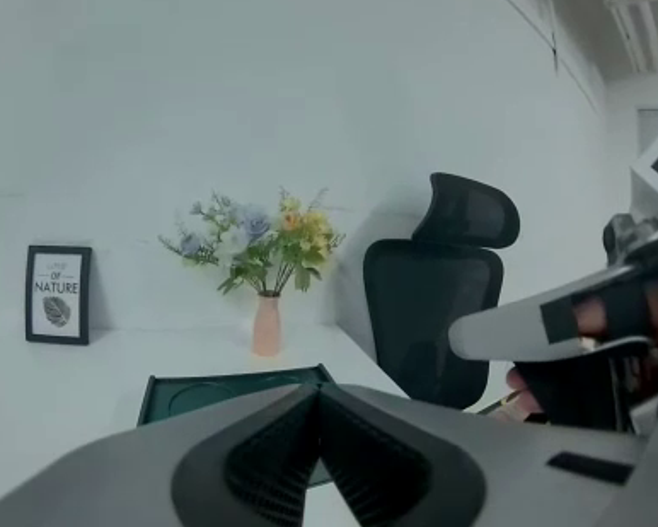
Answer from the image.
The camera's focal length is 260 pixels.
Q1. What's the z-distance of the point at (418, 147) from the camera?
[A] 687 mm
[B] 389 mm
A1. A

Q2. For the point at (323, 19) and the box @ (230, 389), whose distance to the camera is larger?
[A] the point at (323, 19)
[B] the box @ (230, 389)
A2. A

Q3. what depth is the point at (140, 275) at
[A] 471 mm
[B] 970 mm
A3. A

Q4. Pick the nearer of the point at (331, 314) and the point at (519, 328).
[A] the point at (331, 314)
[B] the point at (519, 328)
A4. B

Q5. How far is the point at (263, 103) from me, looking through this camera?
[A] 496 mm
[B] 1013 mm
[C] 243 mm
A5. A

